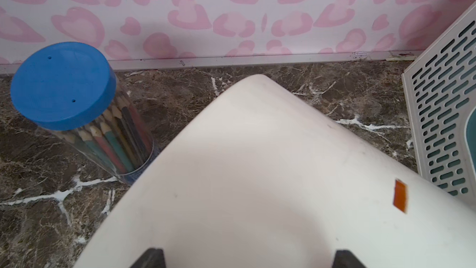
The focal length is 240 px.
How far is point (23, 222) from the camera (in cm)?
31.5
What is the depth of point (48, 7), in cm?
33.3
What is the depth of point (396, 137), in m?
0.41
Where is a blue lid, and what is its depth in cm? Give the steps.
Position in the image: (63, 85)
Edges: (40, 50), (84, 124)
Size in the image = sqrt((84 - 40)**2 + (124 - 50)**2) = 86 px
Actual size ~ 6.4 cm
Distance = focal length * actual size / size in the image = 240 * 6.4 / 86 = 17.9 cm
